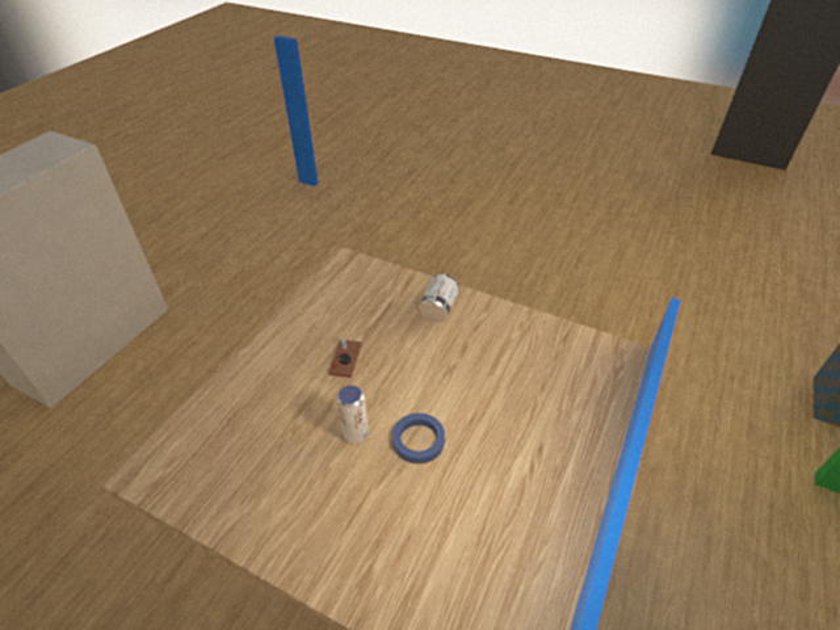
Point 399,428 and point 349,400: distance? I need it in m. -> 0.144 metres
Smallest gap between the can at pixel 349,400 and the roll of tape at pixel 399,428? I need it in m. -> 0.052 metres
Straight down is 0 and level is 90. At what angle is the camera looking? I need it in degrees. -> 46 deg
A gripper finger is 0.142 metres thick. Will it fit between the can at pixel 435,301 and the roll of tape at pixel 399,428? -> yes
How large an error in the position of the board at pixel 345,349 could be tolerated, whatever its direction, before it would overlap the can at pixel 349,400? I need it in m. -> 0.125 metres
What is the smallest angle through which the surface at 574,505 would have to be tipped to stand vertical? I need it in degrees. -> 90 deg
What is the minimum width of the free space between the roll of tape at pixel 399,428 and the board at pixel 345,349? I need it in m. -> 0.173 metres
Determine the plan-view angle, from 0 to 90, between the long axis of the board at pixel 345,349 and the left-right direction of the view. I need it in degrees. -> 81 deg
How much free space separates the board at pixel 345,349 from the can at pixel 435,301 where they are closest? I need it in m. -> 0.165 metres
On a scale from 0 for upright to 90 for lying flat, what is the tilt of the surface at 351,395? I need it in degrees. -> 89 deg
